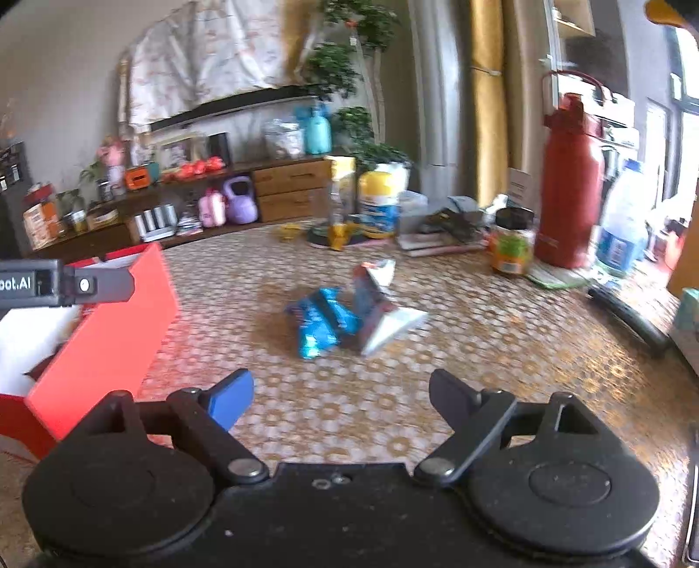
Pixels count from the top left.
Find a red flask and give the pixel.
(570, 192)
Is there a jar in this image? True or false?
true
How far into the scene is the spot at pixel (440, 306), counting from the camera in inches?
14.4 inches
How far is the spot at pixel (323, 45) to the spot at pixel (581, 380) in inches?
68.4 inches
